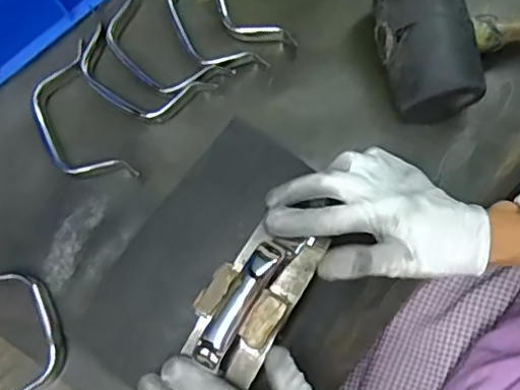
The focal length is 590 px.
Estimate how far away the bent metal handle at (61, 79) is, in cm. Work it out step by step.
Endpoints: (80, 40), (138, 177)
True size ≈ 11.6 cm
Size in pixels = √((138 - 80)² + (177 - 40)²) = 149 px
Distance = focal length · true size / size in pixels = 590 · 11.6 / 149 = 45.9 cm
